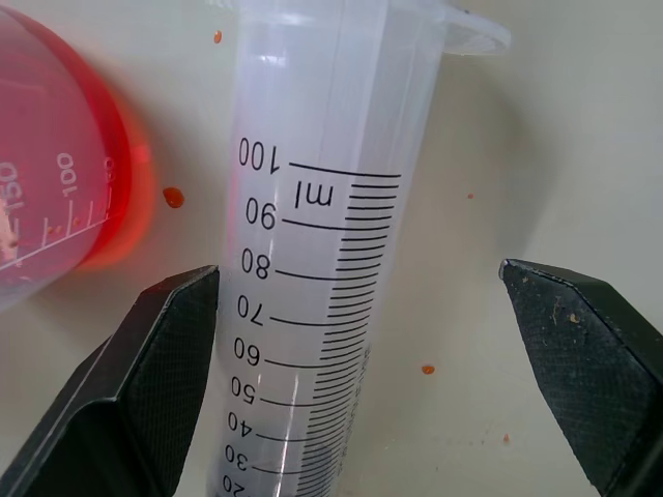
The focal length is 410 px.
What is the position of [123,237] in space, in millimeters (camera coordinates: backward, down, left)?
(-108, -3, 54)

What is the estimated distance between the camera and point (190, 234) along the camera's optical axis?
0.350 feet

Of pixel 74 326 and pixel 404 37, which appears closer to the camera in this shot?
pixel 404 37

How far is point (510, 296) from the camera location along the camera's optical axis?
0.306 feet

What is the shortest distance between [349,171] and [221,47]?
0.157 ft

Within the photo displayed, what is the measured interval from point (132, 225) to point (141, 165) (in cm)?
1.6

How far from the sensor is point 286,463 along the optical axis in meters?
0.091

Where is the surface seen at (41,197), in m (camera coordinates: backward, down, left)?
(-0.075, -0.009, 0.053)

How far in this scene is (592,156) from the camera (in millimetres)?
97

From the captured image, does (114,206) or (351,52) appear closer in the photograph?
(351,52)

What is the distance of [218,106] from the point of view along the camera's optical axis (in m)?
0.096

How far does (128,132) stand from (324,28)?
0.195 ft

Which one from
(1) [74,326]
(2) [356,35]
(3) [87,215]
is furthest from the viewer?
(1) [74,326]

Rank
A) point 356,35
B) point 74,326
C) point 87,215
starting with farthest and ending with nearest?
point 74,326, point 87,215, point 356,35

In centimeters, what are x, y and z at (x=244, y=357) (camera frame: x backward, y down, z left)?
(-8.5, 2.3, 1.7)

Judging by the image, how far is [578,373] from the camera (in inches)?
2.83

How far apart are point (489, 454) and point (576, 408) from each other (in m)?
0.064

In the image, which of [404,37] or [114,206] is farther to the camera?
[114,206]

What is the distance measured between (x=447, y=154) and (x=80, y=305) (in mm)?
107

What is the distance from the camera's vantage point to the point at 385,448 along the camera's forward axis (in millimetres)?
124

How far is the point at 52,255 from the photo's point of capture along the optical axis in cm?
8.6

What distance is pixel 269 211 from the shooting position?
75 mm
